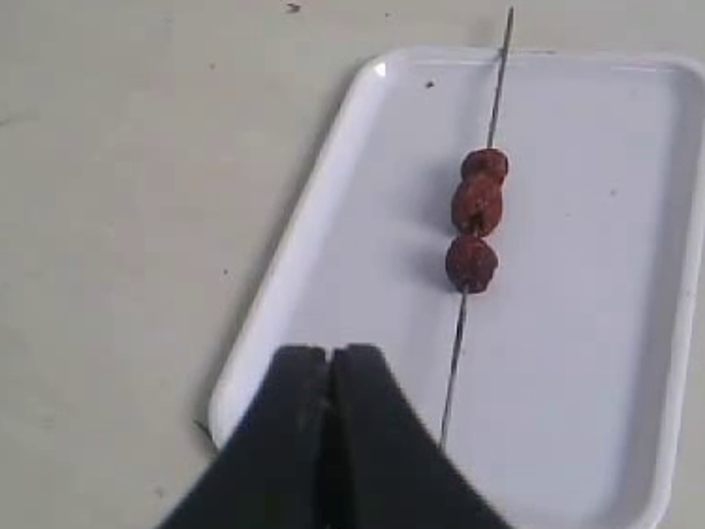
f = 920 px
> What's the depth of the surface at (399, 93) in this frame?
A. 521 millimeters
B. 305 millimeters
A.
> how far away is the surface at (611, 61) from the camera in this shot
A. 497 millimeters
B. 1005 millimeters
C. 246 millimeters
A.
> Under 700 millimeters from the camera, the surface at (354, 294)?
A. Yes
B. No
A.
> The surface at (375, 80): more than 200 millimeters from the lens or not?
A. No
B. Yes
B.
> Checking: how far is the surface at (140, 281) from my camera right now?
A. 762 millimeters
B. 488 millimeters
B.
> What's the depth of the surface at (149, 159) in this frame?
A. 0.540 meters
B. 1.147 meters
A.
